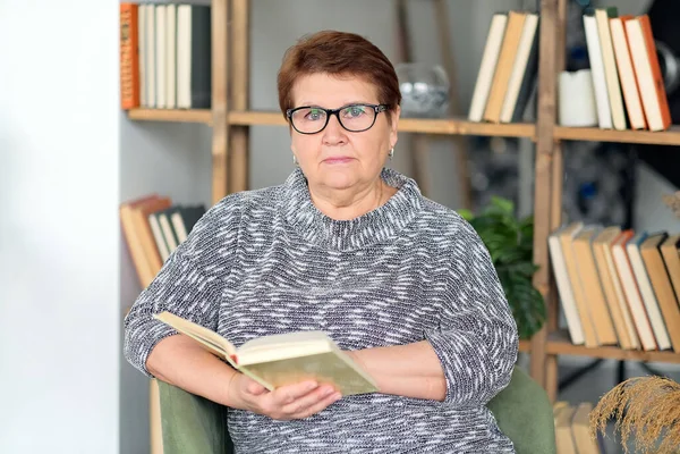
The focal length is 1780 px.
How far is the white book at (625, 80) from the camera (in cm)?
449.1
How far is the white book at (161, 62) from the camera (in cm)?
499.3
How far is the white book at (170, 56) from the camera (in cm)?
500.3
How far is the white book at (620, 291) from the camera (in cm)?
467.0
